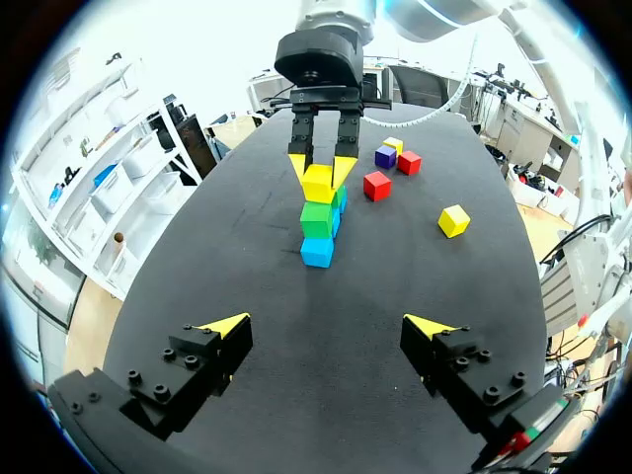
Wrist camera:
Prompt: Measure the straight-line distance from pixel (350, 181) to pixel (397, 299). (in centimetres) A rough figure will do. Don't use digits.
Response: twenty-one centimetres

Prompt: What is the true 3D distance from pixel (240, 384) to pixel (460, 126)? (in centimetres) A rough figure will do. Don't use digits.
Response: eighty centimetres

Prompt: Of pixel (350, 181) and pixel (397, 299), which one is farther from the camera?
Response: pixel (350, 181)

